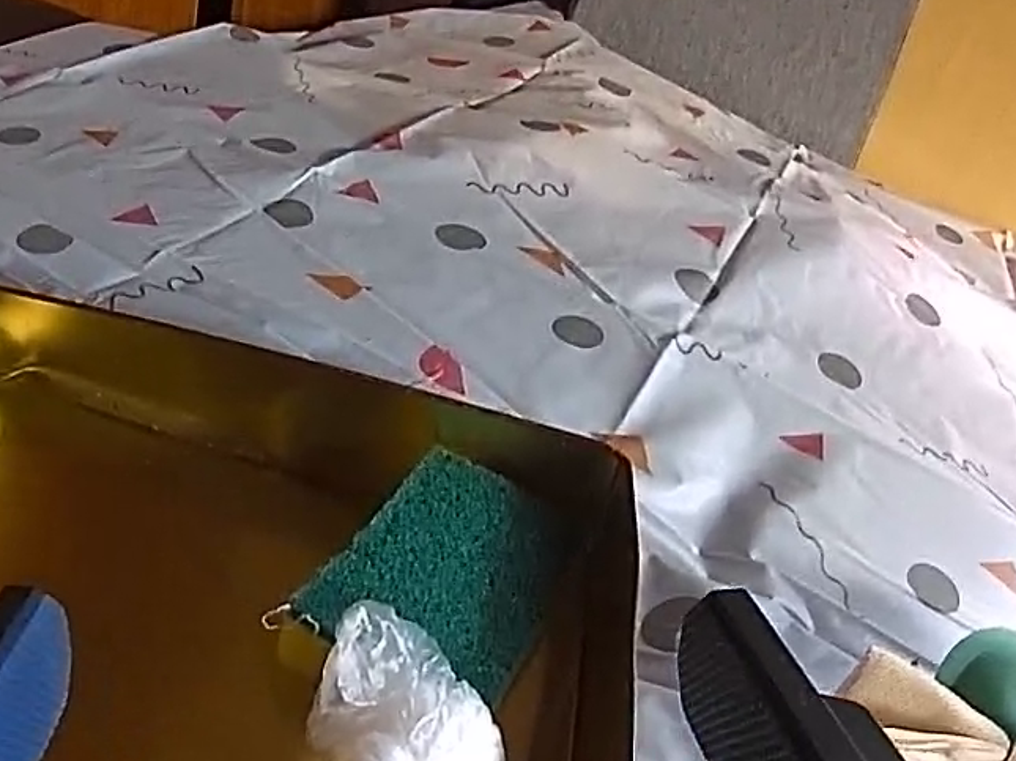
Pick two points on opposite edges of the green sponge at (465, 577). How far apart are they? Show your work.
Real size ≈ 6.4 cm
Edge pixels: (359, 532), (541, 609)
Size in pixels = √((541 - 359)² + (609 - 532)²) = 198 px
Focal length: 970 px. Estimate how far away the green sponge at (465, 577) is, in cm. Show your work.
Depth = focal length × real size / size in pixels = 970 × 6.4 / 198 = 31.4 cm
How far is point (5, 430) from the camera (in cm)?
37.0
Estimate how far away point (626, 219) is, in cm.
61.0
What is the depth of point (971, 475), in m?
0.469
